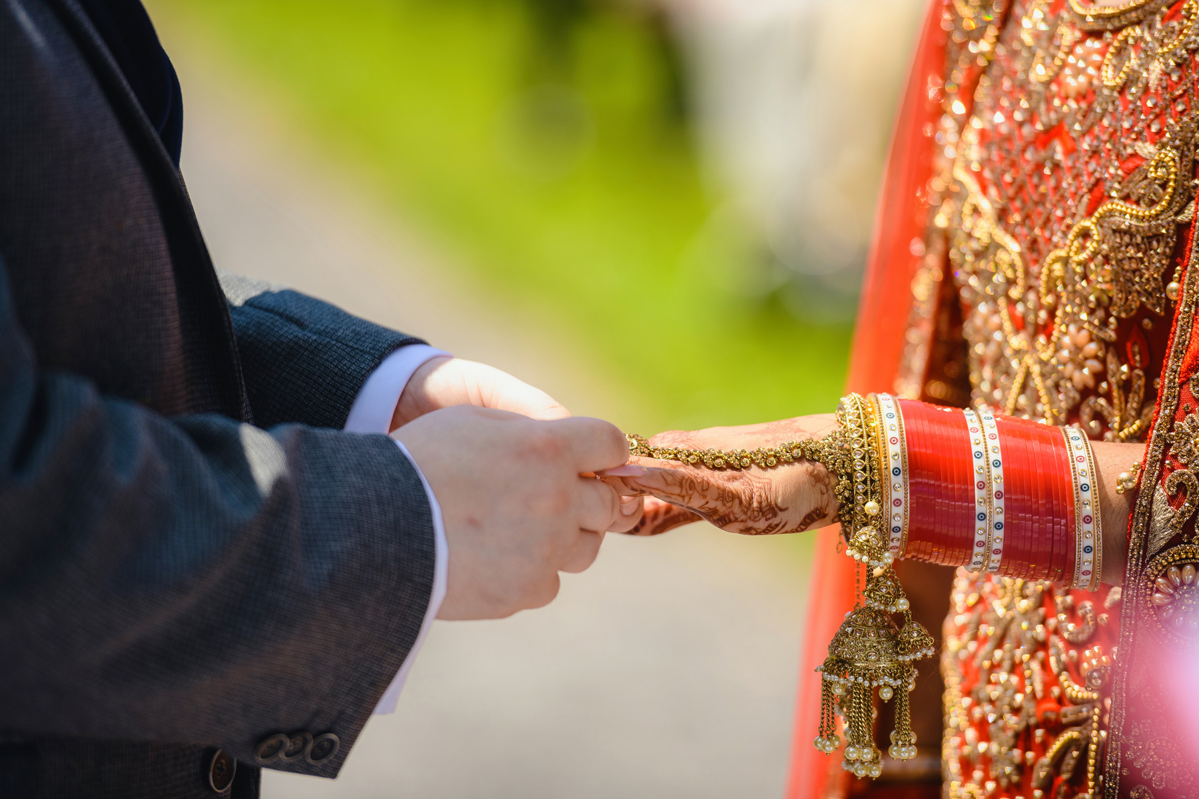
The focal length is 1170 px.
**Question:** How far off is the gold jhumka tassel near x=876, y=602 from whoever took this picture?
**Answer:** 48.7 centimeters

